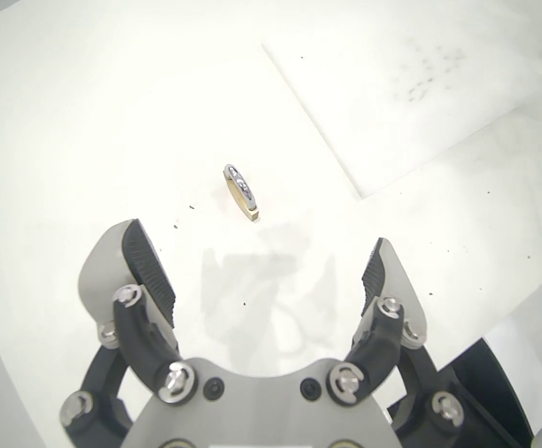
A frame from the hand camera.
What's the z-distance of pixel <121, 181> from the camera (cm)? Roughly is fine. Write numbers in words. twenty-two centimetres
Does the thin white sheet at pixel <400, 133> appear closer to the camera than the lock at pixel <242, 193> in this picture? no
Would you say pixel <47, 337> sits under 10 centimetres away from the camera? no
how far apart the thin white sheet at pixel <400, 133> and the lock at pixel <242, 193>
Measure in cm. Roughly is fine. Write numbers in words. eighteen centimetres
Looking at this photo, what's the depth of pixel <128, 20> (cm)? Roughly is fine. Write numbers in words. twenty-four centimetres
